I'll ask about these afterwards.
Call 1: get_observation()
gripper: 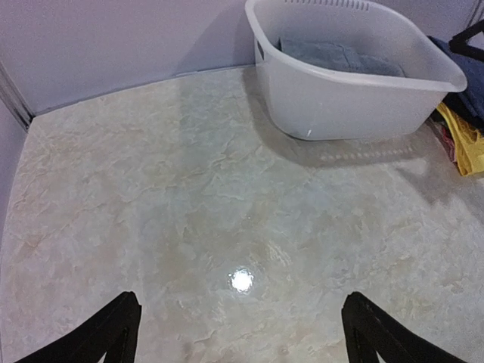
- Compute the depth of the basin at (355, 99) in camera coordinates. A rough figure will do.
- 28 cm.
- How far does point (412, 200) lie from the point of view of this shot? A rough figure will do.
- 33 cm.
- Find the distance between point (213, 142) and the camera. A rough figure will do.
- 38 cm.
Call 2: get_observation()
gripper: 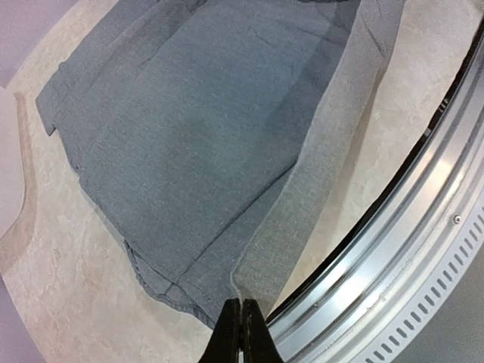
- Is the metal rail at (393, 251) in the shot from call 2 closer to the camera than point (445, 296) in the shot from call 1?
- Yes.
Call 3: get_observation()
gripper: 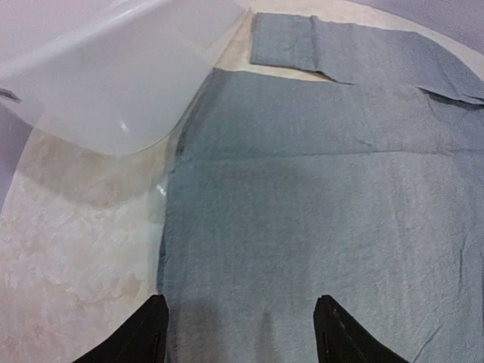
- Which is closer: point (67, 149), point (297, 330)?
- Point (297, 330).
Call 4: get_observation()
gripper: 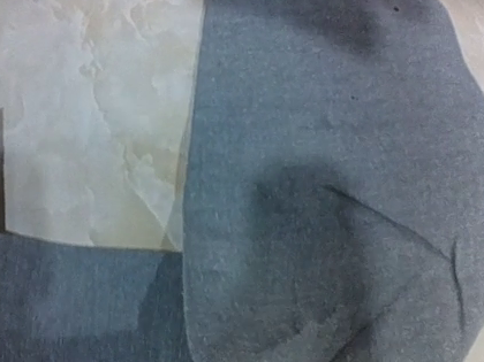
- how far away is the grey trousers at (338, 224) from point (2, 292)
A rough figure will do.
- 13 cm.
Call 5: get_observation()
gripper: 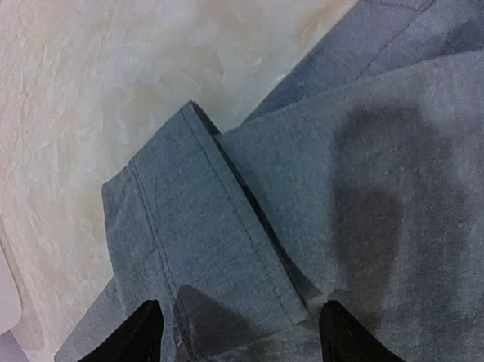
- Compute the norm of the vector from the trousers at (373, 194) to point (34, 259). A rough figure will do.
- 31 cm.
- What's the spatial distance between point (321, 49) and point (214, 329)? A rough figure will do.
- 13 cm.
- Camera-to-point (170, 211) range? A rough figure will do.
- 12 cm.
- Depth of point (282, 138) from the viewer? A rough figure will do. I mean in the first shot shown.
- 39 cm.
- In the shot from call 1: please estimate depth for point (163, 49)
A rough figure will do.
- 43 cm.
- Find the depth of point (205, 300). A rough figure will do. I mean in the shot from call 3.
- 18 cm.
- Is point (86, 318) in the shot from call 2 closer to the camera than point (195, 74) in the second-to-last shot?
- No.
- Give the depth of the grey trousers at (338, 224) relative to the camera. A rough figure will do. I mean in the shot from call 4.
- 14 cm.
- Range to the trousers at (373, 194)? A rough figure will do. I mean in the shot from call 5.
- 9 cm.
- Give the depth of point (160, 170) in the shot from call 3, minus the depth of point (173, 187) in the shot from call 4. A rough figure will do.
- 8 cm.
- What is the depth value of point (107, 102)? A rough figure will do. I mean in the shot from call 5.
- 16 cm.
